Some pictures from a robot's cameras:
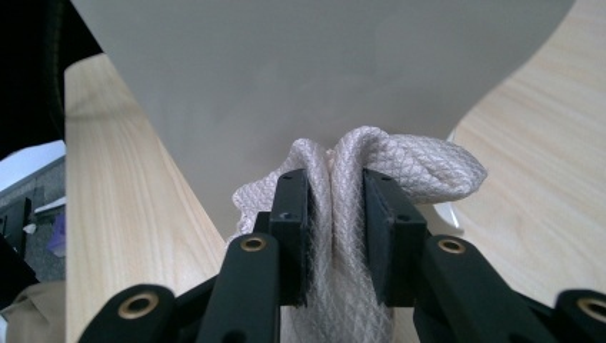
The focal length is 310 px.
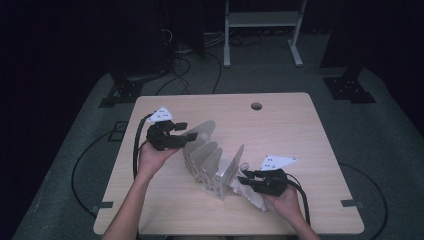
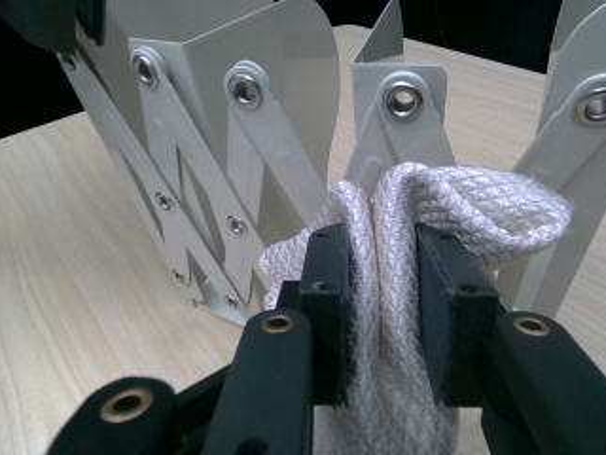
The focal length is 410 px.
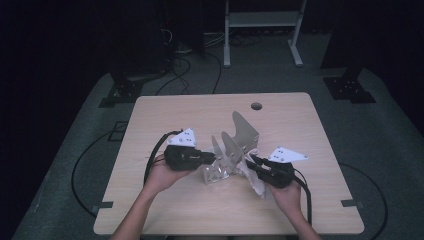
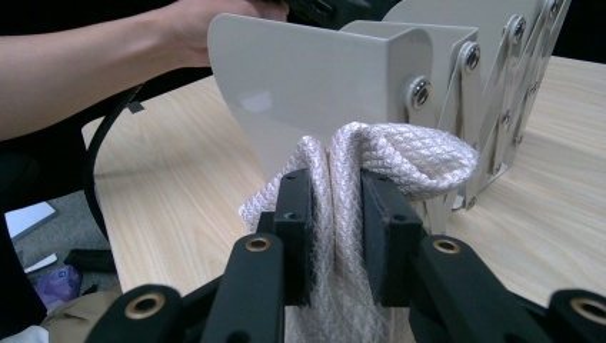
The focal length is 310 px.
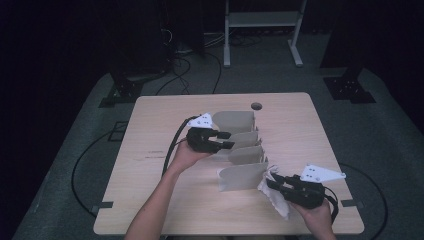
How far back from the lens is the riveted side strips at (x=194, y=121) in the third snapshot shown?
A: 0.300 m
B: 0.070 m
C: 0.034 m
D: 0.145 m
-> D
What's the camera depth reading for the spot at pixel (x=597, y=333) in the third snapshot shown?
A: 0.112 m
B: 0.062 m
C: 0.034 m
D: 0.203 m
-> D
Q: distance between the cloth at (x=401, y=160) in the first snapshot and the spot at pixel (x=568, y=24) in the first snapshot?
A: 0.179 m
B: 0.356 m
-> B
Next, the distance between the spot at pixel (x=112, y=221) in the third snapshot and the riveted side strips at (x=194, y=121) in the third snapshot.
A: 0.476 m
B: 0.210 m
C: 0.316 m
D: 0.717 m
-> B
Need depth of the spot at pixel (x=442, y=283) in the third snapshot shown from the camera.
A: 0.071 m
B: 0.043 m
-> A
